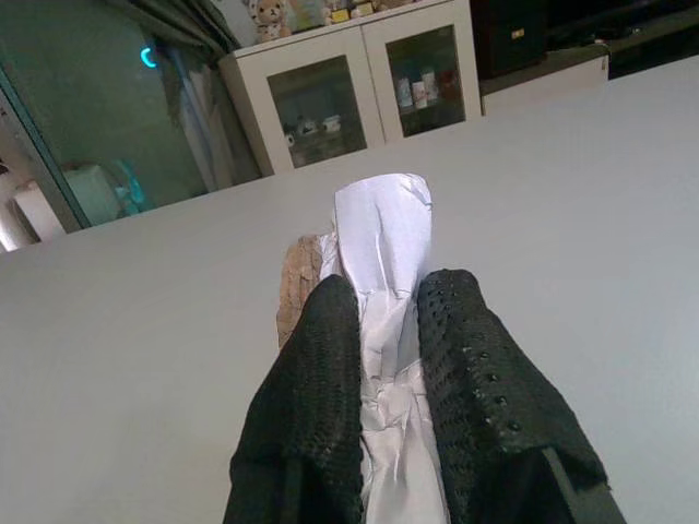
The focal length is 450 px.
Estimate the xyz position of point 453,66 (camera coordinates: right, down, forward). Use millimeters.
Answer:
(253, -506, 1134)

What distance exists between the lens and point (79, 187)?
116.1cm

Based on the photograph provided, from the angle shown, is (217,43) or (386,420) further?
(217,43)

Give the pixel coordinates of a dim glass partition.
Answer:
(78, 130)

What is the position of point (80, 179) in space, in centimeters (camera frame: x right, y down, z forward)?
(-72.8, -21.9, 115.6)

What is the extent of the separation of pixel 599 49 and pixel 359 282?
1.432 metres

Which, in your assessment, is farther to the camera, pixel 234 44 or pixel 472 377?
pixel 234 44

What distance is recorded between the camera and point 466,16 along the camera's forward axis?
1.081m

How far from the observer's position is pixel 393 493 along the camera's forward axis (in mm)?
67

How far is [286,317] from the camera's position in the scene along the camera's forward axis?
0.106 metres

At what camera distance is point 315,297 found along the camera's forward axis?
0.091 metres

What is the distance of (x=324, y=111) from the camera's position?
3.595 ft

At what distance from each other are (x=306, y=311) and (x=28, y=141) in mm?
1283

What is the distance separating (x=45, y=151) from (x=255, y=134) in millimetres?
526

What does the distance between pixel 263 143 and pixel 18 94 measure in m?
0.607

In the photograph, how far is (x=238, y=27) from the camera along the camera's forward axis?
43.36 inches

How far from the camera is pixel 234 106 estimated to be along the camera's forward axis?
3.794 feet

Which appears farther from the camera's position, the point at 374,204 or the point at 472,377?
the point at 374,204
